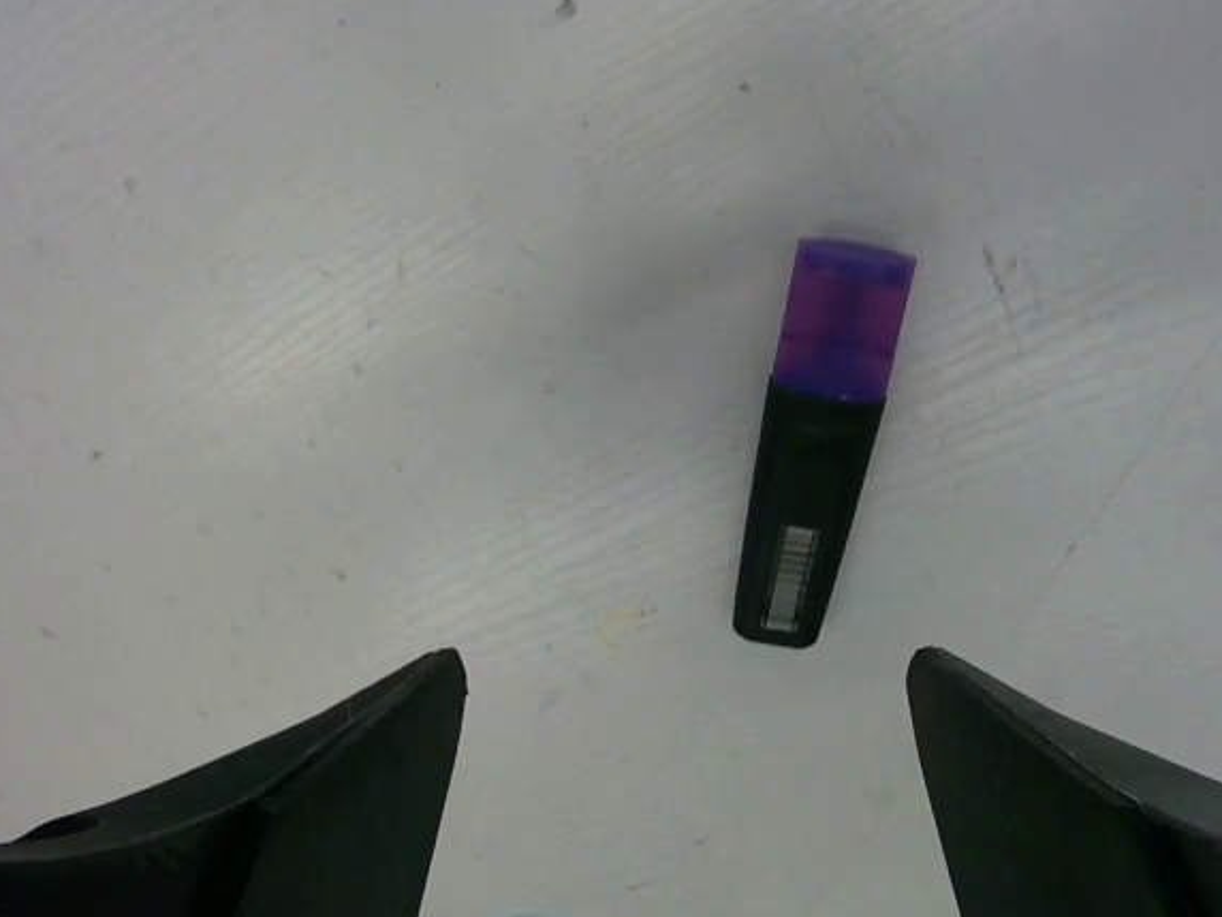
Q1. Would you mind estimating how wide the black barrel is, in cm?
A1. It's about 2.7 cm across.

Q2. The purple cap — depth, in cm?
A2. 18.2 cm.

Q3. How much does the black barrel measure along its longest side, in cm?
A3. About 10.3 cm, I think.

